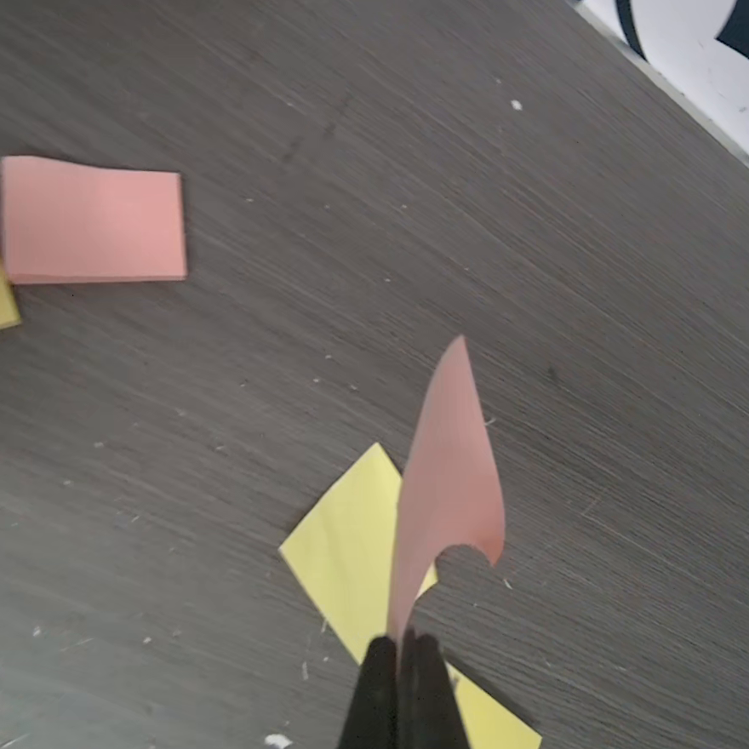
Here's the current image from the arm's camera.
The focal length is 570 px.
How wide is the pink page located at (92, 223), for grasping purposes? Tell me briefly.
The pink page located at (92, 223) is roughly 2.0in across.
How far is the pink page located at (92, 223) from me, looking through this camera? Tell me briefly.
From the lens, the pink page located at (92, 223) is about 10.6in away.
